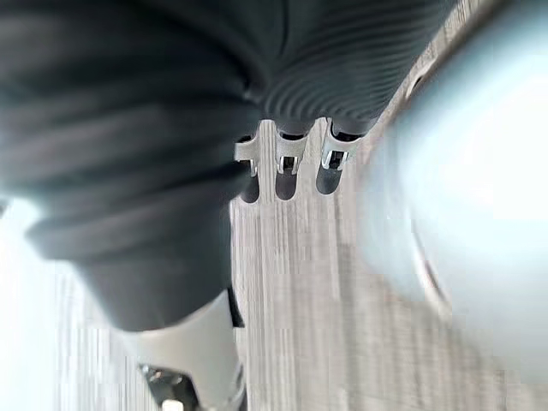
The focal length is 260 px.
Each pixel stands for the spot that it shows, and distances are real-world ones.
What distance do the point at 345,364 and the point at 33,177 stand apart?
693mm

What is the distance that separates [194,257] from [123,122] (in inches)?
1.27

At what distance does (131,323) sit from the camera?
0.205ft

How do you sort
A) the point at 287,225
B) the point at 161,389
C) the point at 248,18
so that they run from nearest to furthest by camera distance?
1. the point at 248,18
2. the point at 161,389
3. the point at 287,225

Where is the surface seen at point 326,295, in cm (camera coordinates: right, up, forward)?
(14.4, -19.4, 63.2)

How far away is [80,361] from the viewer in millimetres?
766

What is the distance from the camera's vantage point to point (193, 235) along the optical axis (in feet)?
0.199

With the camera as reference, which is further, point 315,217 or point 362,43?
point 315,217

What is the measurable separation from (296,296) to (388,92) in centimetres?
63.8

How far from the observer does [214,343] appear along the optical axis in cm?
7.1

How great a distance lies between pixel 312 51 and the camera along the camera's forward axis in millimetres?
65

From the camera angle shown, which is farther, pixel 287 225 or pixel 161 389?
pixel 287 225

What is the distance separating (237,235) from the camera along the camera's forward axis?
786 mm

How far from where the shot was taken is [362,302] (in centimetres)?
58.6

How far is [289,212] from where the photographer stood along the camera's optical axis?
0.694 m

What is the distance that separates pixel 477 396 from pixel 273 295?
456 millimetres

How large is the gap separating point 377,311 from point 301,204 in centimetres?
30.2

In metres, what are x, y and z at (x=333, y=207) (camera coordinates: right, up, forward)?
(0.160, 0.020, 0.630)

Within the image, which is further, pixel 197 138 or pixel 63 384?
pixel 63 384

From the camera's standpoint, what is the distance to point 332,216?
2.068 ft

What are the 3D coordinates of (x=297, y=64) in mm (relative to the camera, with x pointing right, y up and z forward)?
(8, 40, 68)

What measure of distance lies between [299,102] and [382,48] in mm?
27

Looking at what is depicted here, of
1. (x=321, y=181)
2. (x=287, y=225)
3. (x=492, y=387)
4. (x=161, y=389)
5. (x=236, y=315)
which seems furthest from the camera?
(x=287, y=225)
